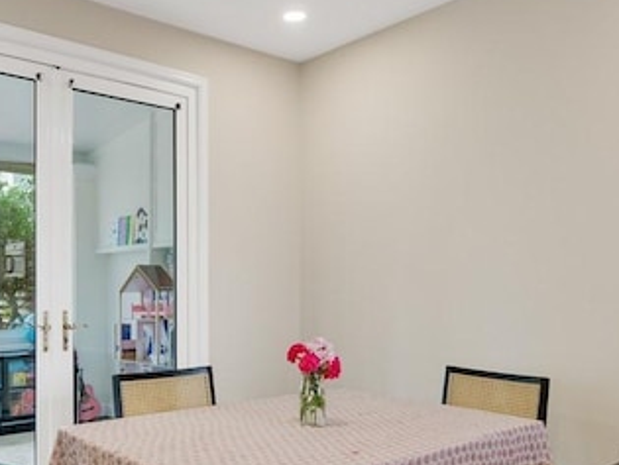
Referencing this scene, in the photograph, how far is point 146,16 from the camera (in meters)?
3.71

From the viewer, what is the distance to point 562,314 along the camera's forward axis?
3.10 meters

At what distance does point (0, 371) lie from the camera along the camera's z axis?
10.3 ft

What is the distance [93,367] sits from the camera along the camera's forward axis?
345 centimetres

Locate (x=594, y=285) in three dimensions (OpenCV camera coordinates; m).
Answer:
(1.23, 0.24, 3.01)

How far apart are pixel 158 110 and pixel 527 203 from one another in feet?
6.80

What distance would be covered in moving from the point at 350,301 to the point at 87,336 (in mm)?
1582

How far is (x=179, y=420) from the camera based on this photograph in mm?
2262

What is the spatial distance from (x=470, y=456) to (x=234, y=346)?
2.22m

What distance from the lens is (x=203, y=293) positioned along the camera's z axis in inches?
153

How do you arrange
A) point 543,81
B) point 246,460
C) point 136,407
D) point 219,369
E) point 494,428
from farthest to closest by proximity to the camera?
point 219,369
point 543,81
point 136,407
point 494,428
point 246,460

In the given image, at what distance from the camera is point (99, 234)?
3520mm

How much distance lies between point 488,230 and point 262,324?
5.05ft

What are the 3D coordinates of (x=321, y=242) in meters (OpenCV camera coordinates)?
(0.07, 0.07, 4.30)

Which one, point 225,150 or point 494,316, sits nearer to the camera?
point 494,316

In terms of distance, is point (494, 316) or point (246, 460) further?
point (494, 316)

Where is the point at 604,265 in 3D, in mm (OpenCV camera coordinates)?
(1261, 155, 2983)

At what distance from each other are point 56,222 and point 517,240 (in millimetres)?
2293

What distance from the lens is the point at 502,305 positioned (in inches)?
131

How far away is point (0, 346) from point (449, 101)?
8.61 ft

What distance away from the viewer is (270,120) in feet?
14.3

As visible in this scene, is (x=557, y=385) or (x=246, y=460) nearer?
(x=246, y=460)

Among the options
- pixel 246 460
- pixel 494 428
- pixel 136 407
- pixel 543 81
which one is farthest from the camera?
pixel 543 81
